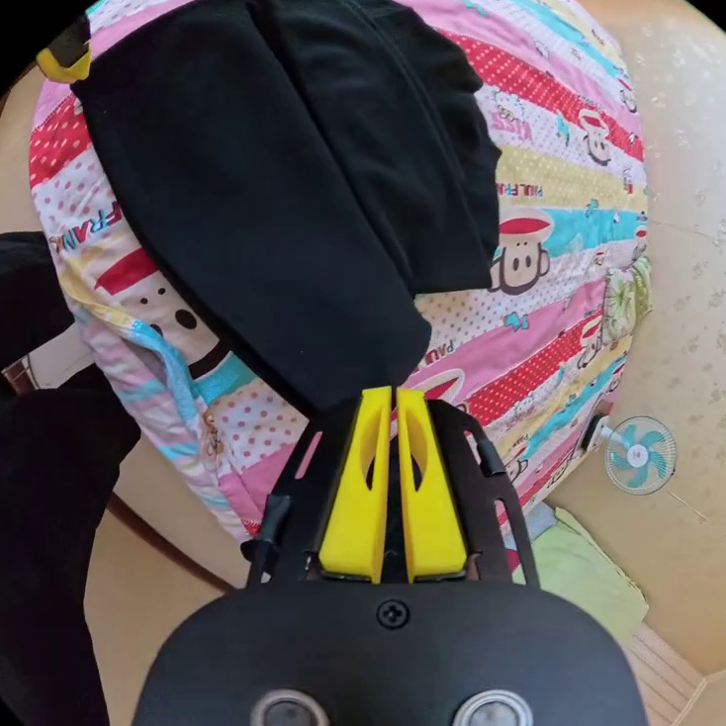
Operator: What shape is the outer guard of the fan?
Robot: Round
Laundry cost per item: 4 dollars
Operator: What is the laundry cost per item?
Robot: 4 dollars
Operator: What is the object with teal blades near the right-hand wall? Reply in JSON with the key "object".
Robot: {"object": "fan"}
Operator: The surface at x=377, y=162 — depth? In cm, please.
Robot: 24.4 cm.
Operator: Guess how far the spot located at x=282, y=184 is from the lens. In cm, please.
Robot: 22.5 cm.
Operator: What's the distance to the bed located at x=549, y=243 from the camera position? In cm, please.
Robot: 43.4 cm.
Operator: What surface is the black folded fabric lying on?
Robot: A bed with a colorful patterned sheet
